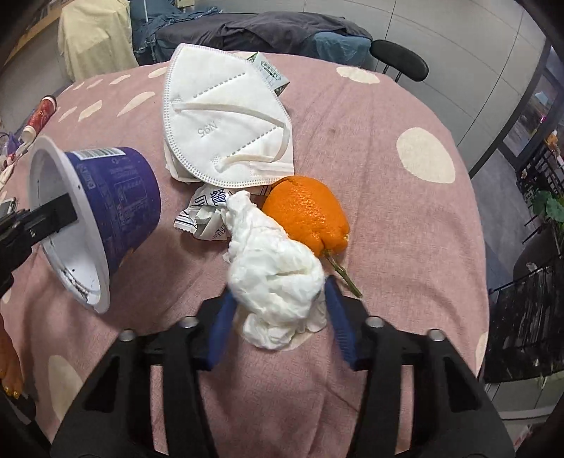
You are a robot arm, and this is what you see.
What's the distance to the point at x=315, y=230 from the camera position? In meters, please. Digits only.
0.13

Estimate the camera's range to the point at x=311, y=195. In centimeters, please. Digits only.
14

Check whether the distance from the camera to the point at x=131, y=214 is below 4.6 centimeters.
Nope

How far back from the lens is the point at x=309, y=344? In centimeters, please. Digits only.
11

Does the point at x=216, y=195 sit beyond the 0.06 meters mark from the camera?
Yep

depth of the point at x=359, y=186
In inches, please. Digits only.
7

